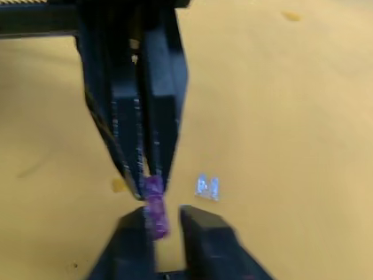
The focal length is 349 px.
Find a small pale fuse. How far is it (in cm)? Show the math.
Pixel: (207, 185)
Opposite edges: (196, 184), (218, 189)
Apparent size = sqrt((218 - 196)**2 + (189 - 184)**2) = 23 px
Physical size ~ 1.8 cm
Depth = focal length * physical size / apparent size = 349 * 1.8 / 23 = 27.3 cm
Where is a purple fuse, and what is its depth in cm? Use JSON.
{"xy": [156, 212], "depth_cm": 9.4}
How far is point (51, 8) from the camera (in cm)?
12.9
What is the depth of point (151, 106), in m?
0.111
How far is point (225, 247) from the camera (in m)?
0.075
